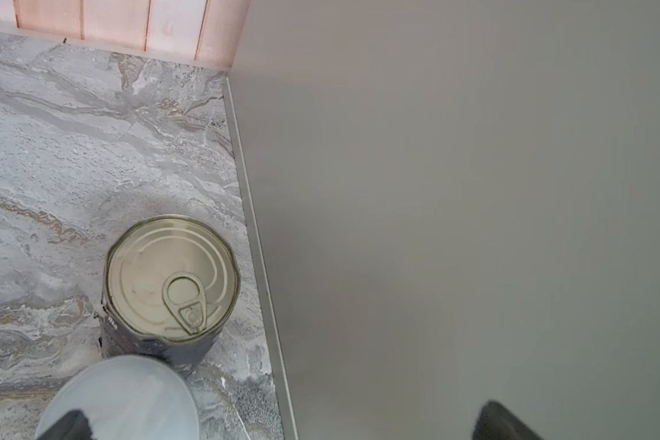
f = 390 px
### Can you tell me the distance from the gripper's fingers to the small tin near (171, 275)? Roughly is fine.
Around 14 cm.

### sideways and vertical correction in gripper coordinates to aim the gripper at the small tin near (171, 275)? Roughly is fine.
6 cm to the left, then 4 cm down.

